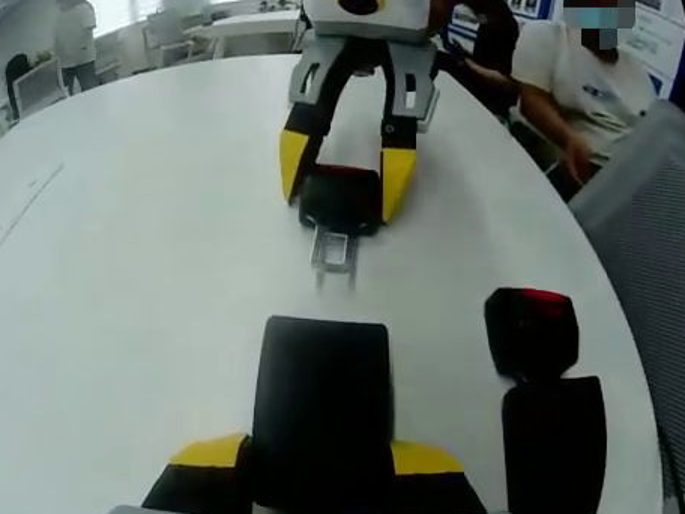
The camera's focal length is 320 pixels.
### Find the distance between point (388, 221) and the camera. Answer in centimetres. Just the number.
21.6

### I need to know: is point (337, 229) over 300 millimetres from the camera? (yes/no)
no

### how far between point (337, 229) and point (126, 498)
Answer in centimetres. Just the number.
18.6

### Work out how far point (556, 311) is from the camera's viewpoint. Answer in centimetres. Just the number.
14.1

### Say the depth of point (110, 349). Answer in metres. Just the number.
0.130

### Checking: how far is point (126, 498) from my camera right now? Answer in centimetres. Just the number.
8.2

